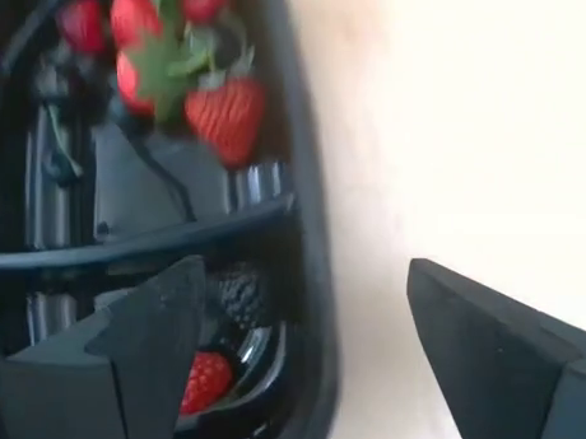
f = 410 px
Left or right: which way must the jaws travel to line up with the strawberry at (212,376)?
left
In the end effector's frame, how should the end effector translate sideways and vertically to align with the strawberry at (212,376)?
3.2 cm to the left and 5.4 cm down
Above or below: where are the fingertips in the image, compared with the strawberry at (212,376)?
above
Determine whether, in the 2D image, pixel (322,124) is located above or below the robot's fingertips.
above
